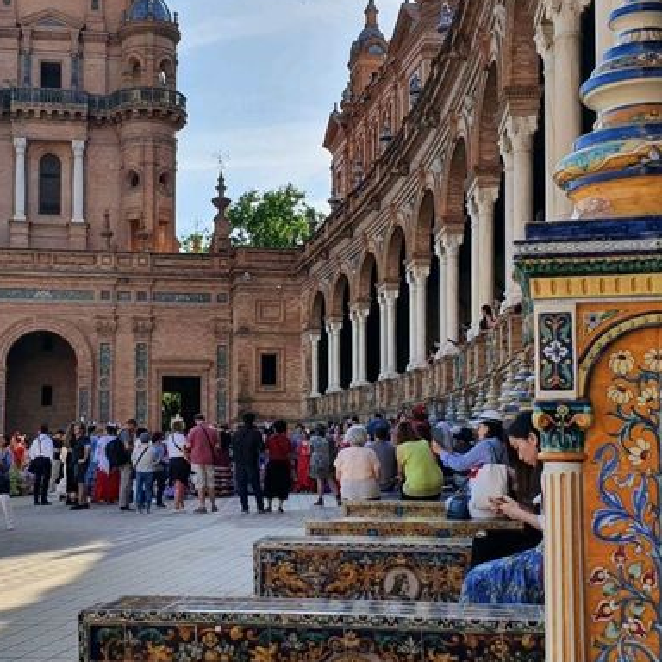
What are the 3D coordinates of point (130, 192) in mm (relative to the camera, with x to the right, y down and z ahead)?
(-7639, -5272, 41053)

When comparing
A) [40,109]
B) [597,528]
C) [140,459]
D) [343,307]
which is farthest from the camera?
[40,109]

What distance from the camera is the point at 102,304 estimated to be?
36.6m

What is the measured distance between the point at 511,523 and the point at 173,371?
103 feet

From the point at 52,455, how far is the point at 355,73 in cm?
2498

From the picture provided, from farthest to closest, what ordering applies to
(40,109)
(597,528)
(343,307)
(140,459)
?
(40,109)
(343,307)
(140,459)
(597,528)

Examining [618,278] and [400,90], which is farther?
[400,90]

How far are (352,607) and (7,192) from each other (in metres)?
39.0

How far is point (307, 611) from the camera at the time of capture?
12.7 feet

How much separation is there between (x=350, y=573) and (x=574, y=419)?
4.12 meters

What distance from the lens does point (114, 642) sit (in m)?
3.90

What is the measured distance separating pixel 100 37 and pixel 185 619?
4072 centimetres

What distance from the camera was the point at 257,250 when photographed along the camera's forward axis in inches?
1475

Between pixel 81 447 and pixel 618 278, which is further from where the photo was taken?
pixel 81 447

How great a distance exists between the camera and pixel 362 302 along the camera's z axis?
2965 centimetres

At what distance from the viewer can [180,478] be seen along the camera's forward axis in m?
18.9

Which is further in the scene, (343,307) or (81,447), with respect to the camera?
(343,307)

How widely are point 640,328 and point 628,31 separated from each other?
0.77 meters

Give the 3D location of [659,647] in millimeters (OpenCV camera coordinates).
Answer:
(706, 681, 2342)

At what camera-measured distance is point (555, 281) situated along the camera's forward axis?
244 cm

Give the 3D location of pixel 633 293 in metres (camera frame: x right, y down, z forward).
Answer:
(0.66, -0.08, 2.39)

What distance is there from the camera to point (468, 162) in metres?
18.1

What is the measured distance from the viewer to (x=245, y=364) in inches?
1455
